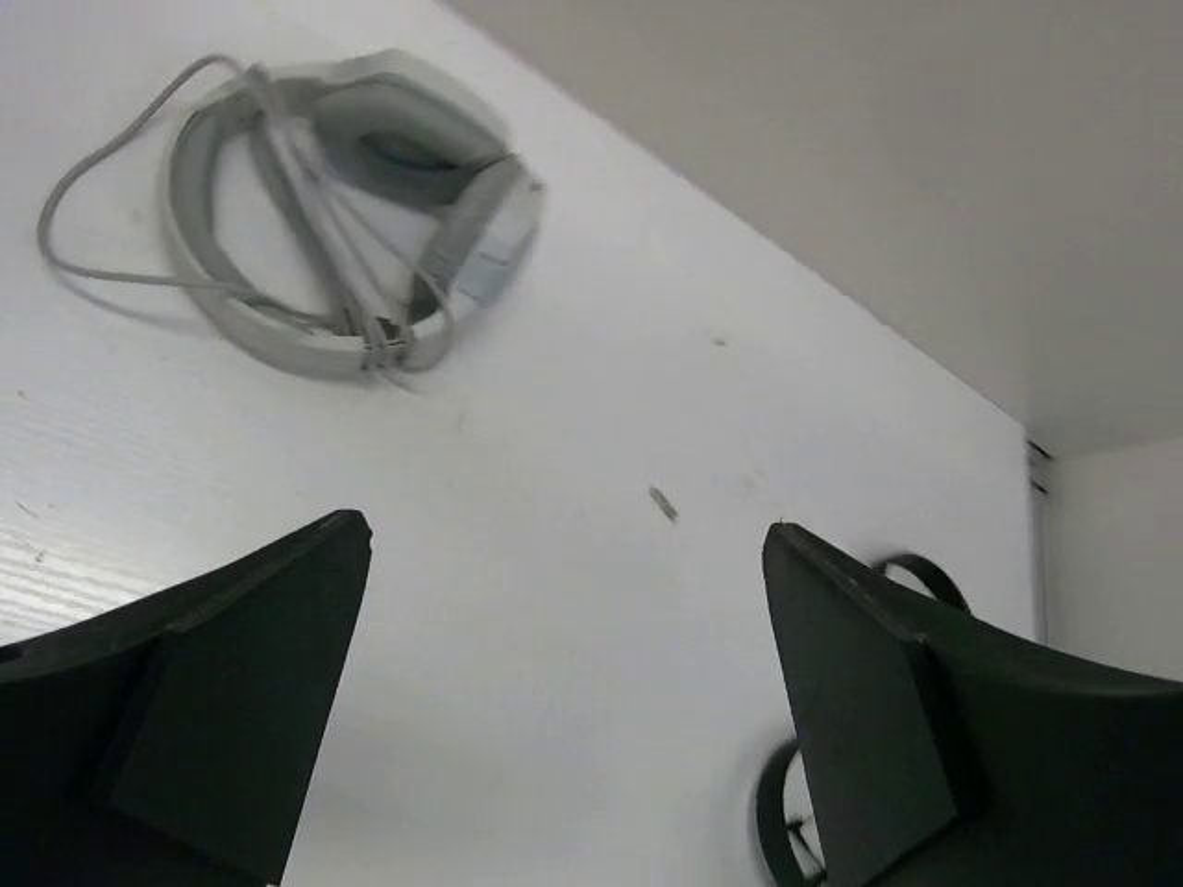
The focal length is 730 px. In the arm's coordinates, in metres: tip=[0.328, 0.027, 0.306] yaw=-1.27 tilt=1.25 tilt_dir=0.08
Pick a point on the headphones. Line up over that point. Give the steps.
Headphones: pixel (383, 124)
Where the gripper would land: (267, 616)
Error right in the image ≈ 0.015 m
Error up in the image ≈ 0.285 m
Image right, in the arm's axes = (cos(yaw), sin(yaw)) = (cos(-1.27), sin(-1.27)) = (0.296, -0.955)
Image up, in the arm's axes = (-sin(yaw), cos(yaw)) = (0.955, 0.296)
Move = error right × image right + error up × image up = 0.015 × (0.296, -0.955) + 0.285 × (0.955, 0.296) = (0.277, 0.070) m
Goal = tip + move = (0.328, 0.027) + (0.277, 0.070) = (0.605, 0.097) m
Distance to move = √(0.277² + 0.070²) = 0.286 m
Lined up before moving (within 0.02 m)? 0.286 ≥ 0.02, so no
